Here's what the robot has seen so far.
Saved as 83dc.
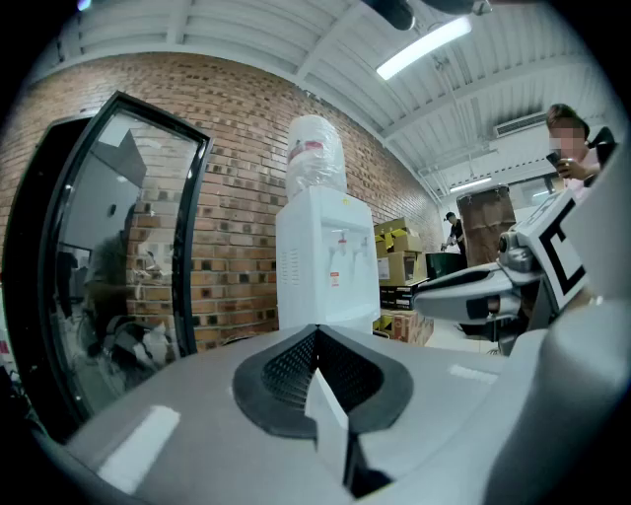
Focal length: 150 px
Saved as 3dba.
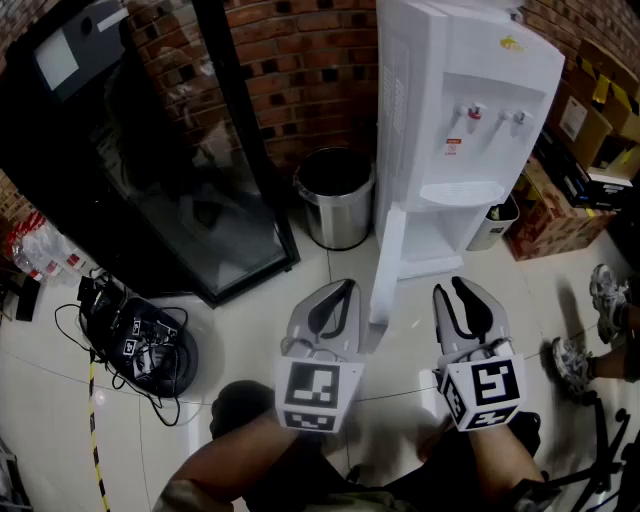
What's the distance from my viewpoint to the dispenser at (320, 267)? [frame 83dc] The dispenser at (320, 267) sits about 384 mm away.
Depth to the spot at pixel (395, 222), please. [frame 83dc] That's 935 mm.
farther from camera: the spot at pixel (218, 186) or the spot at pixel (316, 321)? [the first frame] The spot at pixel (218, 186), it's more distant.
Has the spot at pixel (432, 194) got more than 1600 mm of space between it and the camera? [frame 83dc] Yes.
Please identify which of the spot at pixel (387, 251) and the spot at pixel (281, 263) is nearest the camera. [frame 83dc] It looks like the spot at pixel (281, 263) is nearer.
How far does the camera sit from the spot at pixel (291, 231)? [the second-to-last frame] It's roughly 486 mm from the lens.
